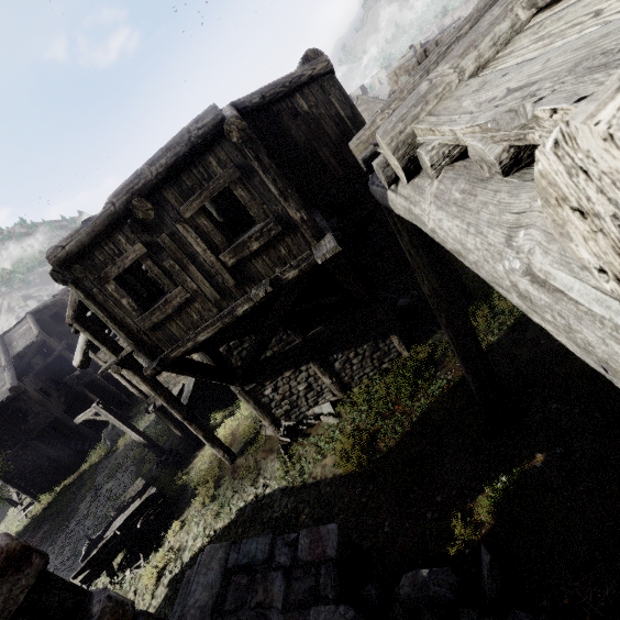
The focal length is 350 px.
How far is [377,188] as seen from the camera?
13.1 ft

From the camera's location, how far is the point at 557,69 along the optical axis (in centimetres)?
123

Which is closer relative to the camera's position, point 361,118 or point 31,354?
point 361,118

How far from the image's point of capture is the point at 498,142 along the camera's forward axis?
1.44 m

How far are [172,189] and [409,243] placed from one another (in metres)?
4.40

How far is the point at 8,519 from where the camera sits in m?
26.3

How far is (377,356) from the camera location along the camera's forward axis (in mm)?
10845

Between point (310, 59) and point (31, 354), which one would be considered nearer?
point (310, 59)

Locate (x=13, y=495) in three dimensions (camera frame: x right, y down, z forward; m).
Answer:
(-21.45, 13.40, 24.63)

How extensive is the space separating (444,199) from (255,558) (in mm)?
7316

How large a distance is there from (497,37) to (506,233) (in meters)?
1.74

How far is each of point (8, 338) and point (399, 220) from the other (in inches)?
1190

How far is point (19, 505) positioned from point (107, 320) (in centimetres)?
2717

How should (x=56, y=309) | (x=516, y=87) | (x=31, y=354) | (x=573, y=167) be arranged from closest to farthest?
(x=573, y=167)
(x=516, y=87)
(x=31, y=354)
(x=56, y=309)

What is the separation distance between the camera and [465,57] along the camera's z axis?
2365 millimetres

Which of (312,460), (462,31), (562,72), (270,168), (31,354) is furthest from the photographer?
(31,354)

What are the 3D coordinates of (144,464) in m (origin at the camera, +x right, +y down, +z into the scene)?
(-8.32, 7.75, 17.28)

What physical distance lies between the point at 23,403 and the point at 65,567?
40.3ft

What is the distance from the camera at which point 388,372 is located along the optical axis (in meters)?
10.9

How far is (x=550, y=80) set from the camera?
120 centimetres

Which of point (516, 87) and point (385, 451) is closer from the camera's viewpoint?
point (516, 87)

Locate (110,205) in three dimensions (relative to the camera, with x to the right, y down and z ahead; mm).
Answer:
(-3710, -1945, 6471)

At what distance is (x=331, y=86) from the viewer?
8020 mm
